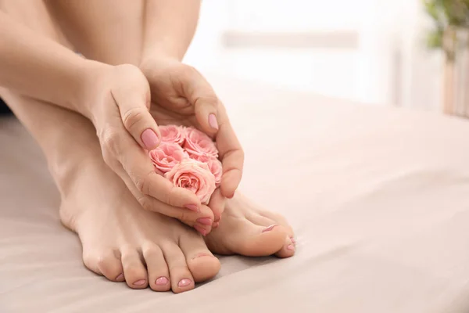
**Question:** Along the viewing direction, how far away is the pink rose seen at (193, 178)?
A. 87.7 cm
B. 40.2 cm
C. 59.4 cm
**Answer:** A

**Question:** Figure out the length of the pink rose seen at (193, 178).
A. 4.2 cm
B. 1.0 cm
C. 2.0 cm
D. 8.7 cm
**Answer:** A

